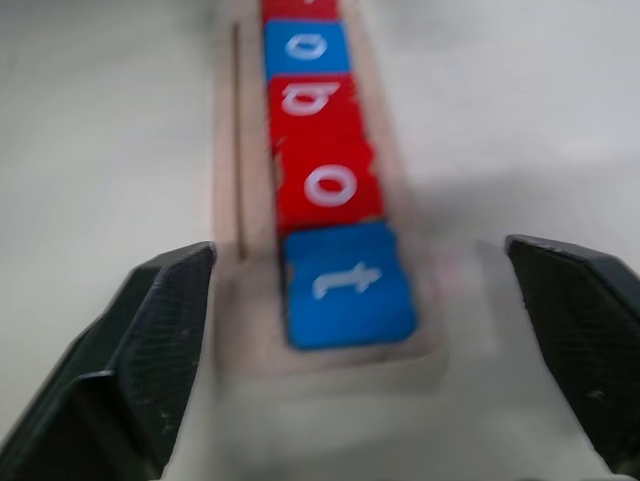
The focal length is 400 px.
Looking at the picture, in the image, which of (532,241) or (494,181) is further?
(494,181)

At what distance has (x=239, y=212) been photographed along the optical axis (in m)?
0.122

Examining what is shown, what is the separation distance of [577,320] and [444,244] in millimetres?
50

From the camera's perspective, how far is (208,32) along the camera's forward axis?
16.5 cm

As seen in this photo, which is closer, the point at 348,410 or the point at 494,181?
the point at 348,410

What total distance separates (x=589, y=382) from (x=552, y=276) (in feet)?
0.066

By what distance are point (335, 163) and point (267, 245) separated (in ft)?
0.101

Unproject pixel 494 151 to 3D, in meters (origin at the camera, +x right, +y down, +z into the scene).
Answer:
(0.061, -0.031, 0.139)

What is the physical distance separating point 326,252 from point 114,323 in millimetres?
53

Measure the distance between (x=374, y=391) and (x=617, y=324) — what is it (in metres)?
0.054

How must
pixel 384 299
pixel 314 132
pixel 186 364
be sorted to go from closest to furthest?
1. pixel 186 364
2. pixel 384 299
3. pixel 314 132

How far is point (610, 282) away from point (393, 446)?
5.8cm

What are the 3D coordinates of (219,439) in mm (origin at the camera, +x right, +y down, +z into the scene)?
(-23, 46, 92)

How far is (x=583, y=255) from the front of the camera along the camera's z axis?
7.4cm

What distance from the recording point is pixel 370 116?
0.476 ft

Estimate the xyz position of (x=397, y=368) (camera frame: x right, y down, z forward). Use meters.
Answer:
(0.020, 0.032, 0.101)

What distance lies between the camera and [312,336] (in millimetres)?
93

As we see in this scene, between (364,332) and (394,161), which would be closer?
(364,332)

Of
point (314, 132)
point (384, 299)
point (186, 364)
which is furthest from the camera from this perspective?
point (314, 132)

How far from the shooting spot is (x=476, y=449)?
0.299ft

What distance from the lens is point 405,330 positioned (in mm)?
97

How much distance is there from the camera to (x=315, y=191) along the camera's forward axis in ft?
0.362

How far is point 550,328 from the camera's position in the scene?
83mm
